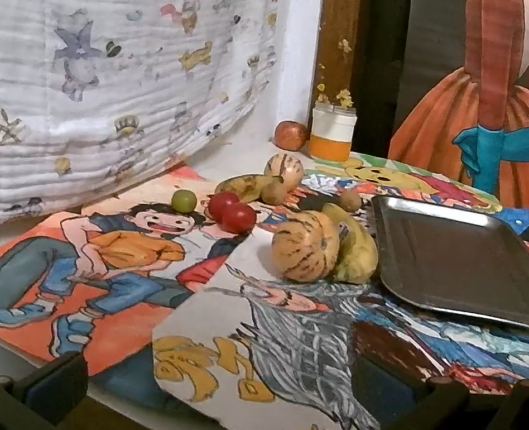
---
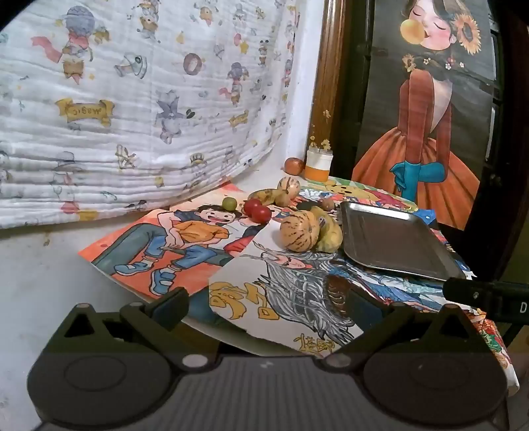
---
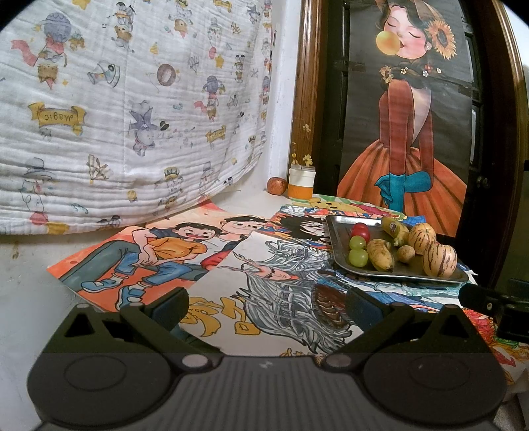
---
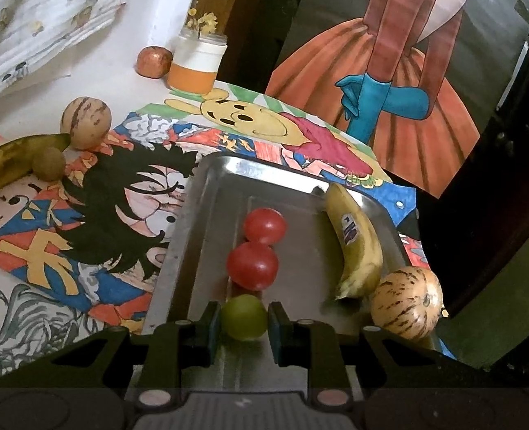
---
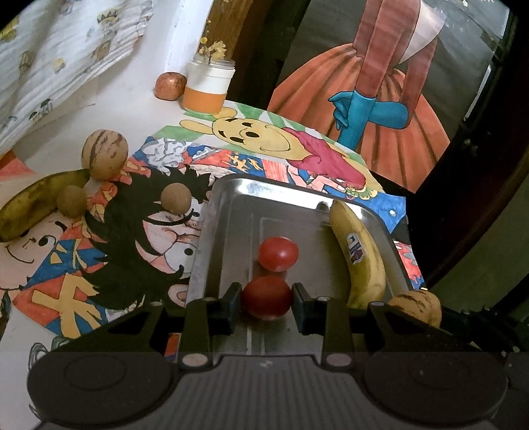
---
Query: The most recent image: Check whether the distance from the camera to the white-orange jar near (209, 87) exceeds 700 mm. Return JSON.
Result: {"result": false}
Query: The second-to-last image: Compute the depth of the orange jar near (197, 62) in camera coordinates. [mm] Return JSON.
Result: {"result_mm": 425}
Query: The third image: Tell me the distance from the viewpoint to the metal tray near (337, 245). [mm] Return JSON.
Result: {"result_mm": 348}
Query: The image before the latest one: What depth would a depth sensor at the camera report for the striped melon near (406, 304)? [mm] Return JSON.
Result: {"result_mm": 171}
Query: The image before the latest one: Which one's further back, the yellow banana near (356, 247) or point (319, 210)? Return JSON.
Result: {"result": "point (319, 210)"}
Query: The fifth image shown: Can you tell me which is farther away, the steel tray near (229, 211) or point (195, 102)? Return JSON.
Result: {"result": "point (195, 102)"}
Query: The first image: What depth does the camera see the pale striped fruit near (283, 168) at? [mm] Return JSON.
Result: {"result_mm": 522}
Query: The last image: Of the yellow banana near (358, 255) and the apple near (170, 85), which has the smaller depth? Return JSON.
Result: {"result": "yellow banana"}
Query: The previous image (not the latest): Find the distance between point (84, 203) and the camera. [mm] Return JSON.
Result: {"result_mm": 197}
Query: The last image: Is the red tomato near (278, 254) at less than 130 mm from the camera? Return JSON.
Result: {"result": false}
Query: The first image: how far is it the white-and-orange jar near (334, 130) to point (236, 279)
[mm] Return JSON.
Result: {"result_mm": 508}
